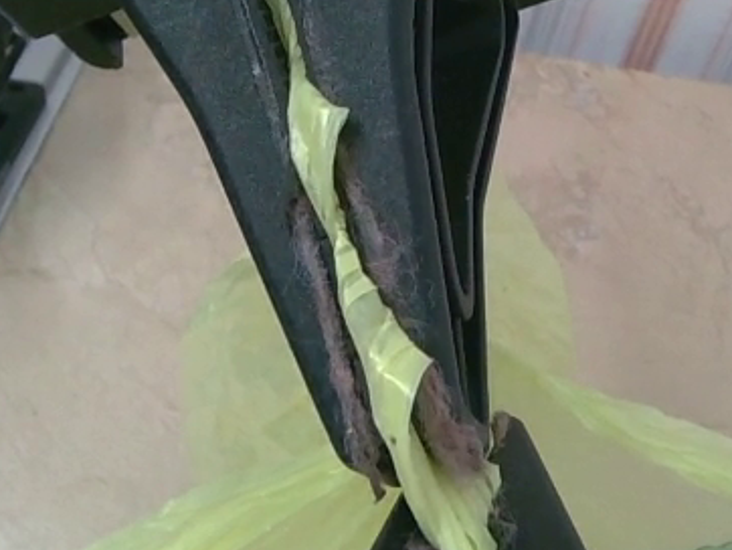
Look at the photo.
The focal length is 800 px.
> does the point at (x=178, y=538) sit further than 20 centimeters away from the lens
Yes
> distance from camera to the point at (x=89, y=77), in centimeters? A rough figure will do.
Approx. 57 centimeters
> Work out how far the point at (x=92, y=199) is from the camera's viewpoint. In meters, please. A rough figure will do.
Approx. 0.50 meters
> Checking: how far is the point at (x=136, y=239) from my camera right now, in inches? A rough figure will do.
Approx. 19 inches
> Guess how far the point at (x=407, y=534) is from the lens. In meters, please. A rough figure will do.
Approx. 0.07 meters
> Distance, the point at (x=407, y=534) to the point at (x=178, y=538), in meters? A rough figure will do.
Approx. 0.31 meters
